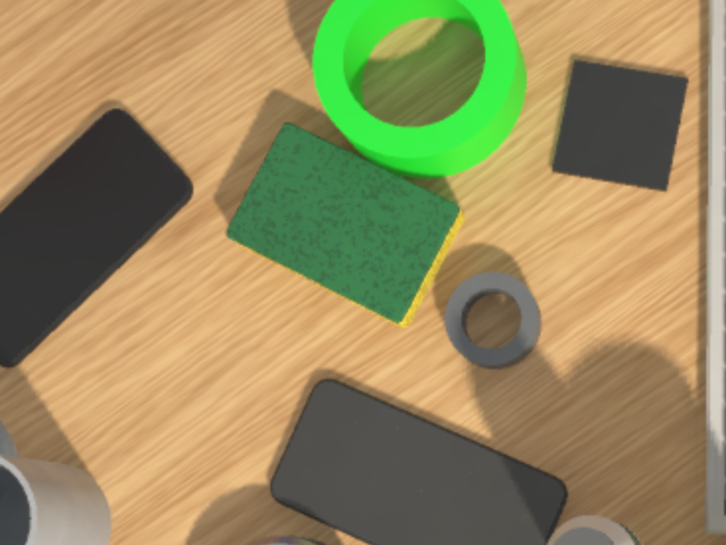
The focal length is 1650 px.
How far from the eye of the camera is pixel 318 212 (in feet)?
2.897

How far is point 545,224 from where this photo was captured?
0.882 meters

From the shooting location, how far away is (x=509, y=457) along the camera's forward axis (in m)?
0.857

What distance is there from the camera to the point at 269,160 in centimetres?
89.4

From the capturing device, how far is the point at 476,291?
0.864 m
